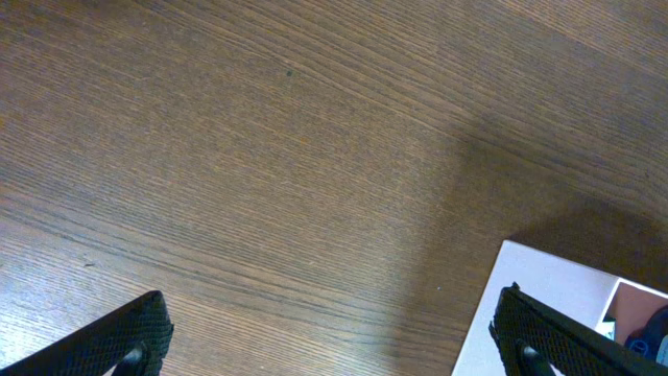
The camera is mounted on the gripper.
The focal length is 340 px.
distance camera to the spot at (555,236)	26 centimeters
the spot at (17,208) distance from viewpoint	22 centimeters
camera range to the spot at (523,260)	23 centimeters
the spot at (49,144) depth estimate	22 centimeters
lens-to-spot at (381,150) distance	25 centimeters
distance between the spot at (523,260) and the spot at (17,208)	34 centimeters
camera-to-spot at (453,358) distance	26 centimeters
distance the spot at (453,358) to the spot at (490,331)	4 centimeters
